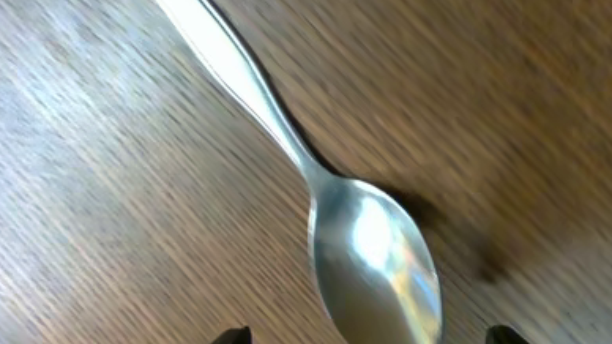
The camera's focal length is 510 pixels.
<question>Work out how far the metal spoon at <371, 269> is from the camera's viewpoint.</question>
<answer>It's roughly 10.6 centimeters from the lens.</answer>
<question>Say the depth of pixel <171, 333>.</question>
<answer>Approximately 14.1 centimeters.</answer>
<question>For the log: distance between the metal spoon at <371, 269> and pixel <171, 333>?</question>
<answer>Approximately 6.4 centimeters.</answer>
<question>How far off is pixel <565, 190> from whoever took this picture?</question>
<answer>Approximately 9.3 centimeters.</answer>
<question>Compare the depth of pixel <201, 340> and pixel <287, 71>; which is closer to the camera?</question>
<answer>Pixel <287, 71> is the nearer one.</answer>
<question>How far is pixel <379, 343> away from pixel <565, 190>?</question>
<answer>Best guess: 5.0 centimeters.</answer>
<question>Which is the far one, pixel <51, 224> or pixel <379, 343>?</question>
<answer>That would be pixel <51, 224>.</answer>
